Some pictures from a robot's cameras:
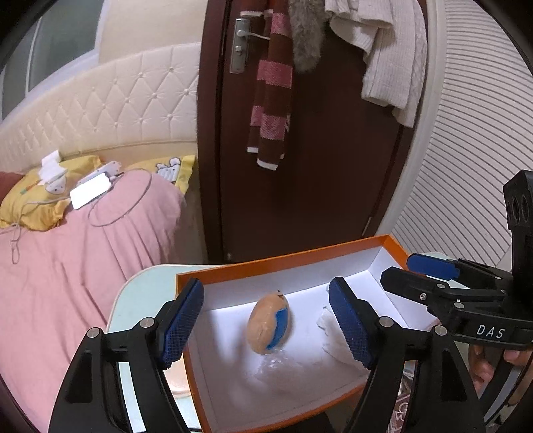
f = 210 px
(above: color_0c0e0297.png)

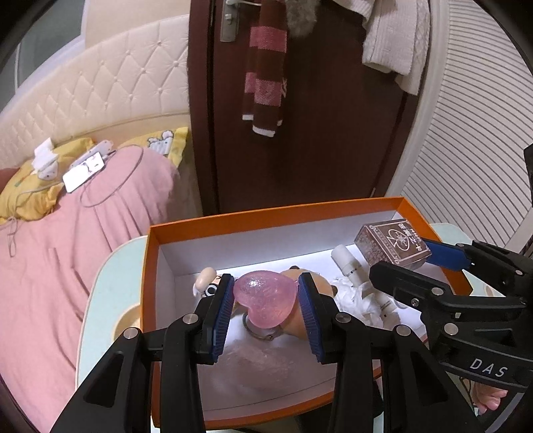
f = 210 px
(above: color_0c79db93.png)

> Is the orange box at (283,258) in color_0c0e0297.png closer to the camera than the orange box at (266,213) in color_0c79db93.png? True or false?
False.
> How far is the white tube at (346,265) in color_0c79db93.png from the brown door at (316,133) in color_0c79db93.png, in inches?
22.4
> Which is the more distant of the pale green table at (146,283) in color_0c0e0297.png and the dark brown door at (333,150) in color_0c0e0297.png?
dark brown door
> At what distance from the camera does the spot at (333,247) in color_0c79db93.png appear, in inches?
7.8
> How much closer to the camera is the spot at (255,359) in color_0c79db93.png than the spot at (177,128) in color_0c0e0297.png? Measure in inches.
17.0
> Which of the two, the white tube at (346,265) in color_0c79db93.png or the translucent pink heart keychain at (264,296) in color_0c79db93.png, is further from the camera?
white tube
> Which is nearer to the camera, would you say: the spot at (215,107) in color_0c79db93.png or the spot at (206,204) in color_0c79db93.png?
spot at (215,107) in color_0c79db93.png
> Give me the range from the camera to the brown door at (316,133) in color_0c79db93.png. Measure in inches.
24.3
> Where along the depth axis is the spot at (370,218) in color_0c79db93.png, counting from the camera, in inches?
7.3
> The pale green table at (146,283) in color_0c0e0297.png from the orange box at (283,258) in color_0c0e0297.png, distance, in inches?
6.3
